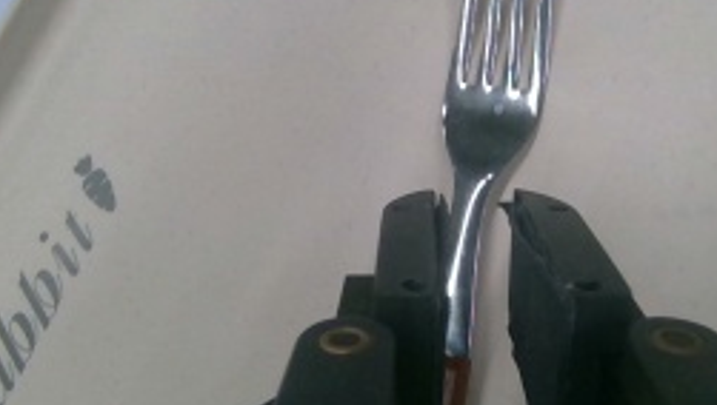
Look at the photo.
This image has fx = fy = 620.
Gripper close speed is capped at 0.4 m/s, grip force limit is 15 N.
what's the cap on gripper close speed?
0.4 m/s
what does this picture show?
A metal fork on a pale surface, with its neck between two dark gripper fingers.
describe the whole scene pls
Two dark gripper fingers come up from the bottom edge on either side of a shiny metal fork with a reddish-brown handle. The surface underneath is off-white, with grey lettering and a small carrot-like print on the left.
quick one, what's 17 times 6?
17 times 6 is 102.
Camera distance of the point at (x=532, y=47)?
0.153 metres
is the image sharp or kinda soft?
It's a bit soft and low-res, with fairly dim lighting.
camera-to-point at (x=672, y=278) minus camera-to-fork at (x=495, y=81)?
-0.022 metres
